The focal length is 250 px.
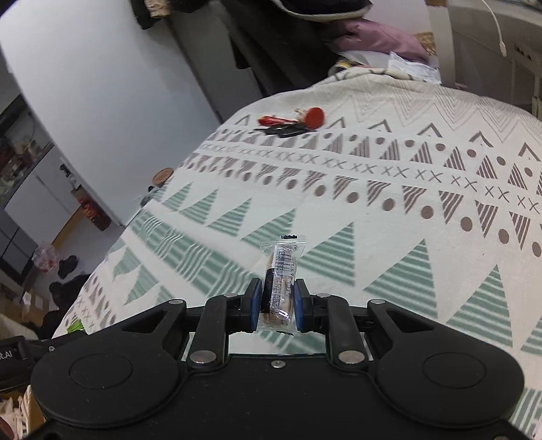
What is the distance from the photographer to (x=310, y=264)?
259 mm

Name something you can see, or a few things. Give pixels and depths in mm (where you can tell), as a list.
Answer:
- clear-wrapped snack bar (280, 281)
- red tag (272, 121): 495 mm

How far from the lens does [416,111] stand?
14.00 inches

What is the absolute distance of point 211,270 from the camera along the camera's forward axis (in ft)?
1.017

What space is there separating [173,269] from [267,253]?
150 millimetres

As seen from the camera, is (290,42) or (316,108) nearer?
(316,108)

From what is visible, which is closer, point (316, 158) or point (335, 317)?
point (335, 317)

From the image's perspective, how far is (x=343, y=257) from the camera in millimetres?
248

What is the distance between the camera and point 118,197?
4.007 ft

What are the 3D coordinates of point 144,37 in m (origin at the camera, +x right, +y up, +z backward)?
(-0.766, 1.063, -1.007)

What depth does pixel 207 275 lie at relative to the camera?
1.015ft

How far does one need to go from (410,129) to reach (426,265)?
23.6 centimetres

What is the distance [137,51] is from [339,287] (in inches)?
60.85

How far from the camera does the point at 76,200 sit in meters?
1.884

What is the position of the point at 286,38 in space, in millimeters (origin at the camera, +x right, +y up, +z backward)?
(21, 479, -530)

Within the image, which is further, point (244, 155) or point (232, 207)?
point (244, 155)

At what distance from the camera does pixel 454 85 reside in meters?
0.423

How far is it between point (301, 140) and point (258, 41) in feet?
1.146
